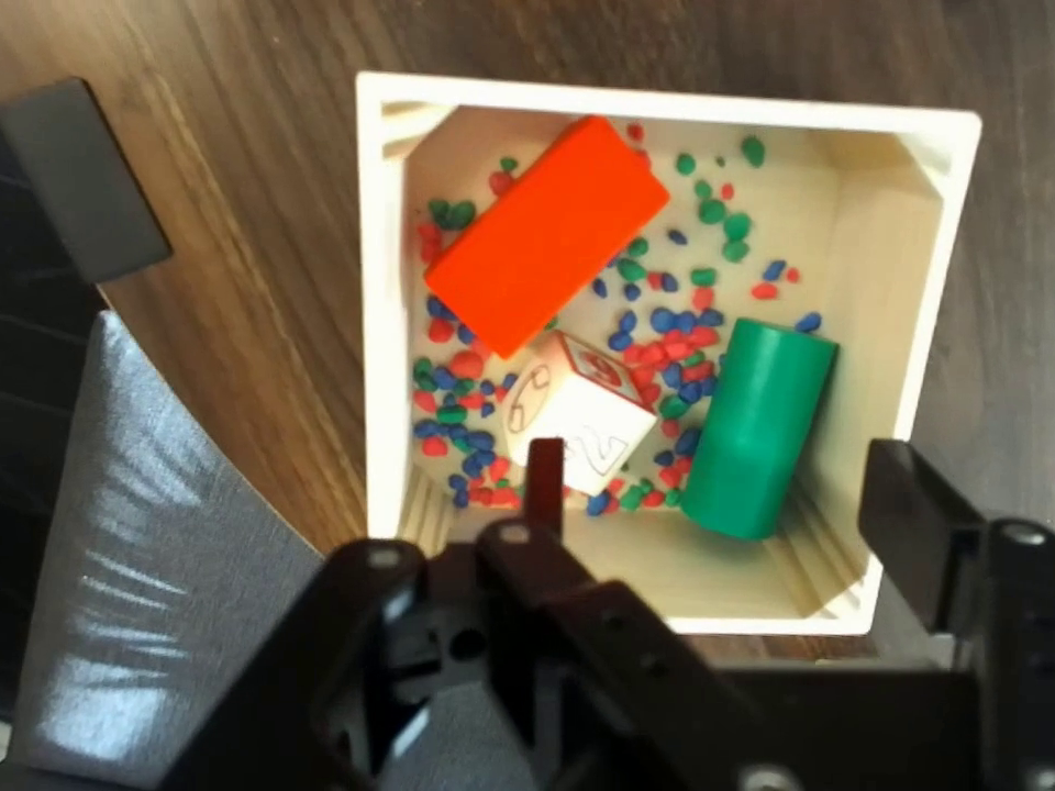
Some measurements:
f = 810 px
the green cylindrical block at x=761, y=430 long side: 2.5 inches
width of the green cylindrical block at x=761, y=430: 1.1 inches
